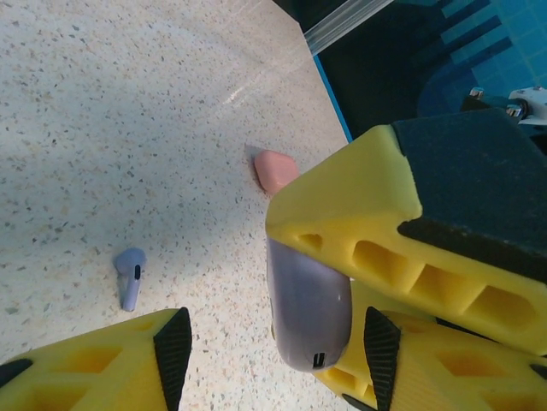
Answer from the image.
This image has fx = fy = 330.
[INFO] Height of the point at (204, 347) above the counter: 0.0 cm
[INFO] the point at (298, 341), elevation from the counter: 12.0 cm
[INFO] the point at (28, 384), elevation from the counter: 9.3 cm
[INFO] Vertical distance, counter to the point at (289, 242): 12.8 cm
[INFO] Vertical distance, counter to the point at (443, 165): 16.5 cm
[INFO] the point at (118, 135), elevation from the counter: 0.0 cm
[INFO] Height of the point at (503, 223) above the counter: 17.0 cm
